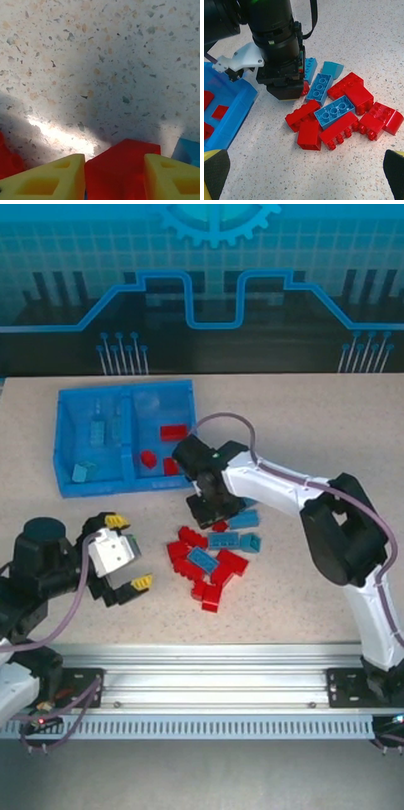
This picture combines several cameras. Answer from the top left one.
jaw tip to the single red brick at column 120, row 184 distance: 0.01 meters
